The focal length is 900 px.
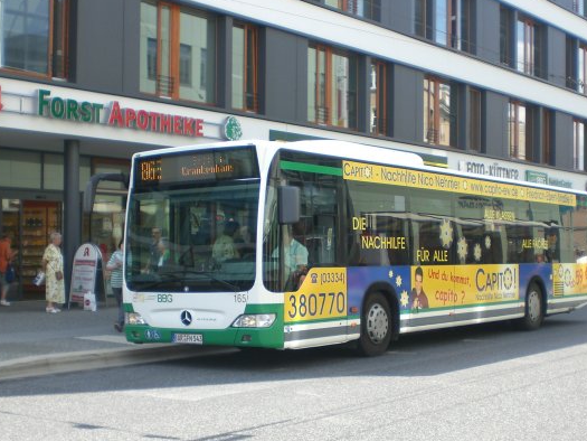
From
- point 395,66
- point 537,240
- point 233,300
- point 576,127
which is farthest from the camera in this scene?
point 576,127

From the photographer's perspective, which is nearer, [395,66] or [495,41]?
[395,66]

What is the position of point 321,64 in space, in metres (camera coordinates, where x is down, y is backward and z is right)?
(-4.39, -25.58, 0.79)

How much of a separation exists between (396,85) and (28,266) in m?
12.8

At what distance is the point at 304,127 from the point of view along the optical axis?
24.4 meters

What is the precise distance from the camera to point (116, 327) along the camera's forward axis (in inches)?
578

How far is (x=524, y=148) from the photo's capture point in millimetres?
35863

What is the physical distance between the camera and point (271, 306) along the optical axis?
11.3 m

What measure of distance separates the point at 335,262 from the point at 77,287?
8556 millimetres

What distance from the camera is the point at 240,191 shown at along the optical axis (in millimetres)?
11600

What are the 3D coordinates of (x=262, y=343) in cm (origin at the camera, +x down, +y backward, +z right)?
(154, -1129, -39)

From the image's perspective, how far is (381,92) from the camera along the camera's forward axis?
27.9 meters

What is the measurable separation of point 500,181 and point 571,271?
386cm

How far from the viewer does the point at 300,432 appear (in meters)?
7.42

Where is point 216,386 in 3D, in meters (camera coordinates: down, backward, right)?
(1.89, -10.23, -0.88)

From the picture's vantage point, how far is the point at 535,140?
36.2 metres

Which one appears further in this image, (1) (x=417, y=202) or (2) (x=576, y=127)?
(2) (x=576, y=127)

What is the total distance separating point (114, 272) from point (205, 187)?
453 cm

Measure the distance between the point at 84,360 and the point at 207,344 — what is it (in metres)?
1.89

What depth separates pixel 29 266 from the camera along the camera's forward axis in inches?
832

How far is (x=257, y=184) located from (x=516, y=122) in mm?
25585

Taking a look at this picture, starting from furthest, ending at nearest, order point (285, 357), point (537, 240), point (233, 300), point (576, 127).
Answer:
point (576, 127)
point (537, 240)
point (285, 357)
point (233, 300)

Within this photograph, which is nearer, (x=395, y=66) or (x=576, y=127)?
(x=395, y=66)
